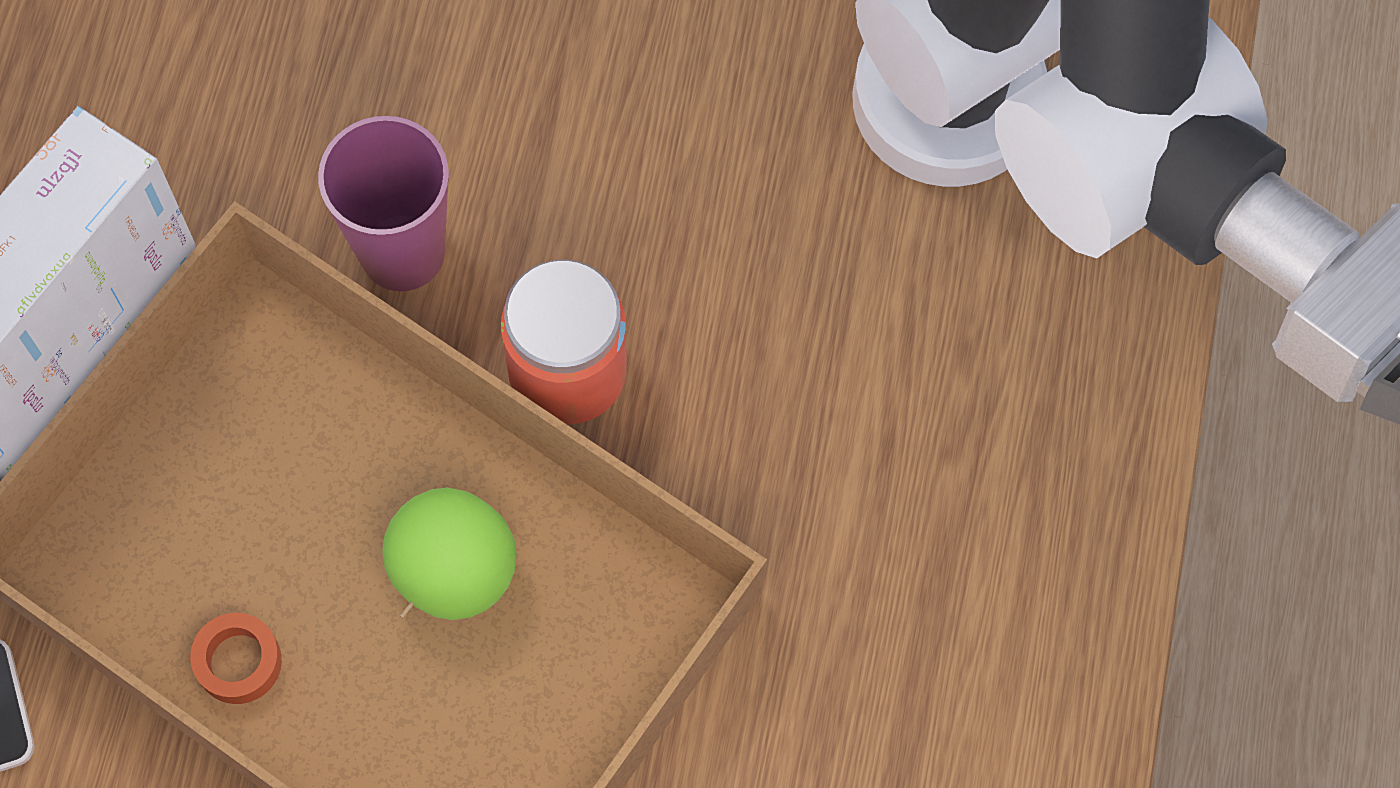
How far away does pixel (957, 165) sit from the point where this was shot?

1.49m

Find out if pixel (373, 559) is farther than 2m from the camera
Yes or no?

No

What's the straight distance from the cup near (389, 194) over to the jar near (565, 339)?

0.18m

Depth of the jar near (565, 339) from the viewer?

1.37m

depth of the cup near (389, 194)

1.48m

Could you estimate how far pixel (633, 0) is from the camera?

1.56m

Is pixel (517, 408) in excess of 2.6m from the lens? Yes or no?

No

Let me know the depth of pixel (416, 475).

1.45m

